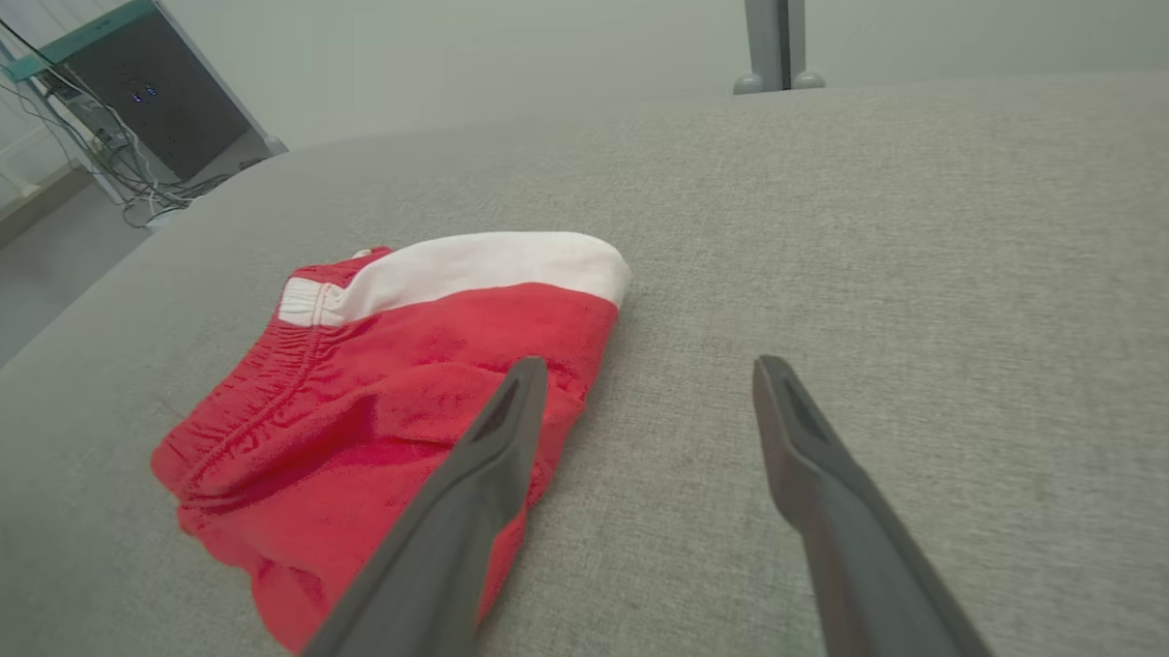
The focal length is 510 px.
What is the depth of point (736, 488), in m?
0.161
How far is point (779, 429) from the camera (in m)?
0.088
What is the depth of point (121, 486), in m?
0.247
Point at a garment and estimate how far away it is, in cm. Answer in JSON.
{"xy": [294, 464], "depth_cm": 16.3}
